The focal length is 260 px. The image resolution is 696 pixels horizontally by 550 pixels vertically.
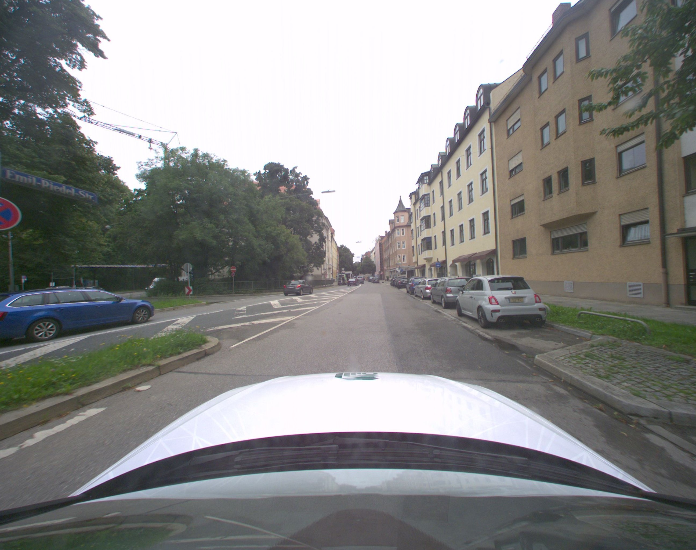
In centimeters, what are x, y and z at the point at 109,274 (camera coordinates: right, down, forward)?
(-5033, 14, 5395)

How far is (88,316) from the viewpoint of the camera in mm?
8223

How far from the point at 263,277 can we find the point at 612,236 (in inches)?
1365

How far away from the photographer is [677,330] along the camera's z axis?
5297 mm

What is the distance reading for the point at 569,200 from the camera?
12364 millimetres

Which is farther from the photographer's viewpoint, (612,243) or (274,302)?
(274,302)

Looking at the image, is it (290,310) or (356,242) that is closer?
(290,310)

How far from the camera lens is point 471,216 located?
969 inches

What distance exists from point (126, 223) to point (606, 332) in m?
34.2

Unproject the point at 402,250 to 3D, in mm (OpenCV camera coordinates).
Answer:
(12451, -5821, 65772)

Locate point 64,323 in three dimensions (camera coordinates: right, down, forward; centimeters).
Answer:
(-845, 144, 764)

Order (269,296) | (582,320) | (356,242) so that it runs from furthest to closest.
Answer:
(356,242) → (269,296) → (582,320)

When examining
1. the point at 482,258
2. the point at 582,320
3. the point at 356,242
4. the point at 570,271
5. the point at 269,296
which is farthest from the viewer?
the point at 356,242

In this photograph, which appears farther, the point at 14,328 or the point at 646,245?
the point at 646,245

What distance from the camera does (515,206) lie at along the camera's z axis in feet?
59.2

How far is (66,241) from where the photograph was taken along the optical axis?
10597 mm

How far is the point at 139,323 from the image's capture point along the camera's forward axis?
33.0ft

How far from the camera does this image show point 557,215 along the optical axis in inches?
519

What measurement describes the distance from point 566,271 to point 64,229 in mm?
24306

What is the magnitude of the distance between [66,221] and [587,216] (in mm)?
23592

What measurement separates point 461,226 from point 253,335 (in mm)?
25961

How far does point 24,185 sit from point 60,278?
226 ft

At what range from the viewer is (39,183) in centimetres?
358
